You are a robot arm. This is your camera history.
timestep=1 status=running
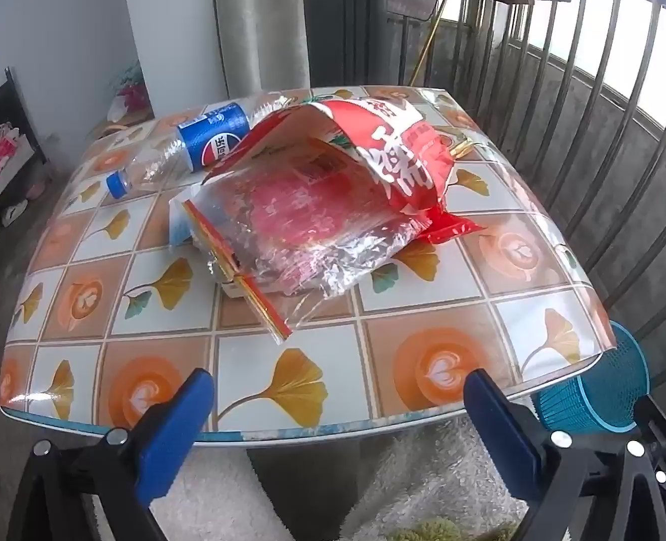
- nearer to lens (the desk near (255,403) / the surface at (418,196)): The desk near (255,403)
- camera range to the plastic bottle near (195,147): 296 mm
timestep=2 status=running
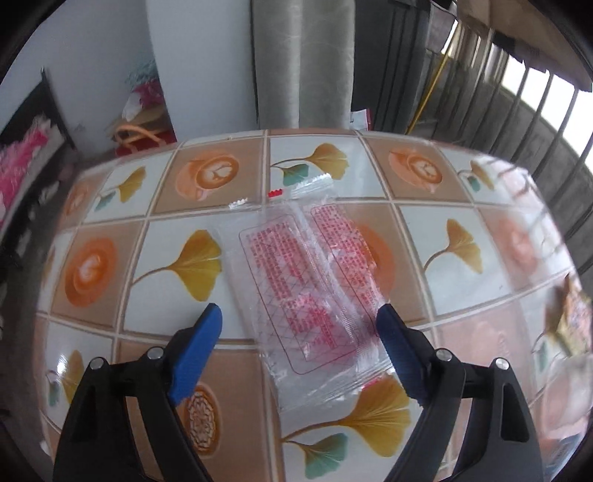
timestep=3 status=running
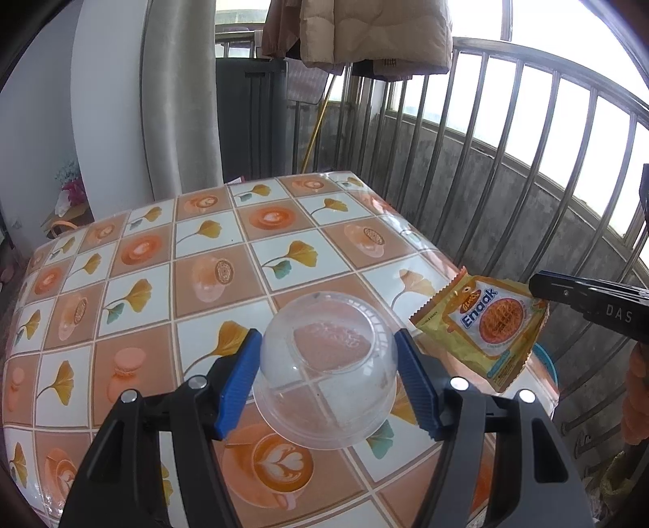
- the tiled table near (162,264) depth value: 255 mm
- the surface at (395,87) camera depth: 1006 mm
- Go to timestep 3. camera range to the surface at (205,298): 227 mm
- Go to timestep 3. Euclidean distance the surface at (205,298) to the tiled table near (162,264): 90 mm
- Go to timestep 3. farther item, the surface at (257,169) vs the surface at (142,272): The surface at (257,169)
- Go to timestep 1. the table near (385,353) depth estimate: 191 mm
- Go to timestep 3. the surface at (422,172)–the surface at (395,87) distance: 506 mm
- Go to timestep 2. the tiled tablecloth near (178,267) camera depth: 135 mm
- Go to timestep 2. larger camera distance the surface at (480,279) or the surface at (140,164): The surface at (140,164)
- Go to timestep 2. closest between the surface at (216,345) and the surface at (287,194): The surface at (216,345)
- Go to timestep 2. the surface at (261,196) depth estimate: 168 mm
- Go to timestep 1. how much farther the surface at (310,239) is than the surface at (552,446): 138 mm
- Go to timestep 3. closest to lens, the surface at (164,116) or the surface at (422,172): The surface at (164,116)
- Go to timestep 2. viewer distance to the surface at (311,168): 187 mm
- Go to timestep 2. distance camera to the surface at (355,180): 179 mm
